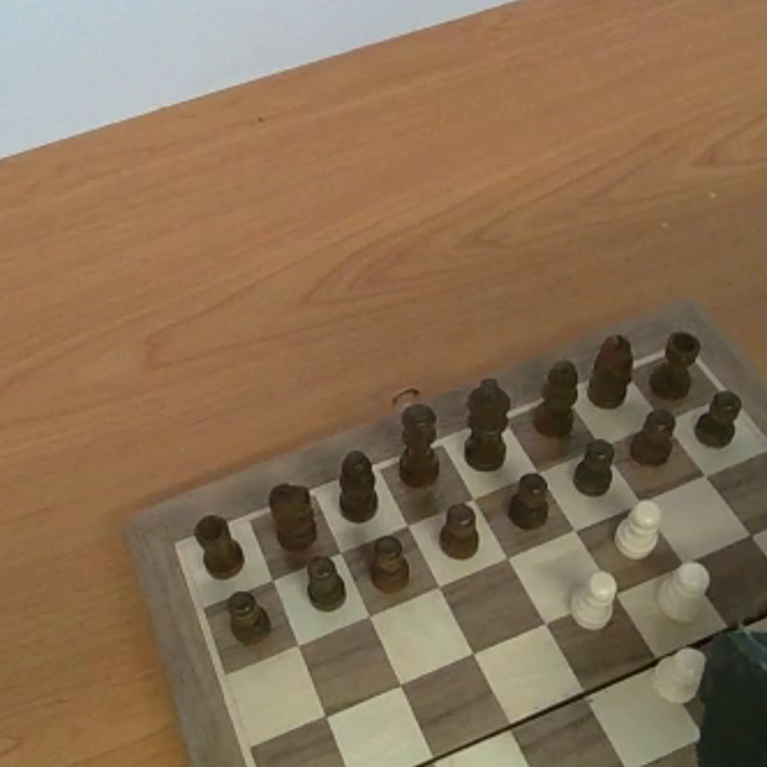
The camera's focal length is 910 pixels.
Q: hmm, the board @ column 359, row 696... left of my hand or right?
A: Right.
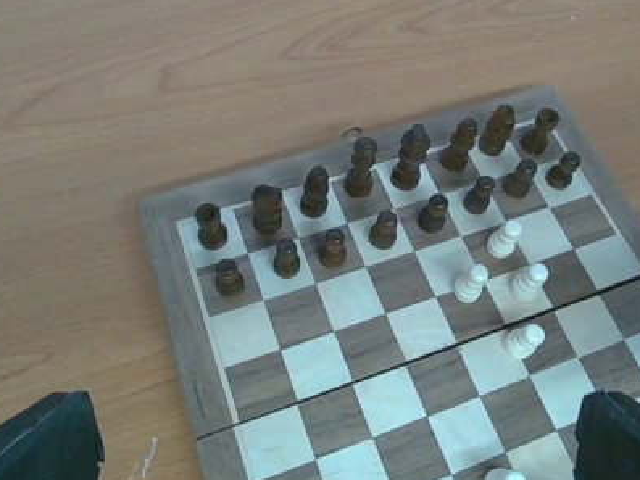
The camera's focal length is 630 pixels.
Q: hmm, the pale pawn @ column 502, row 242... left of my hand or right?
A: Right.
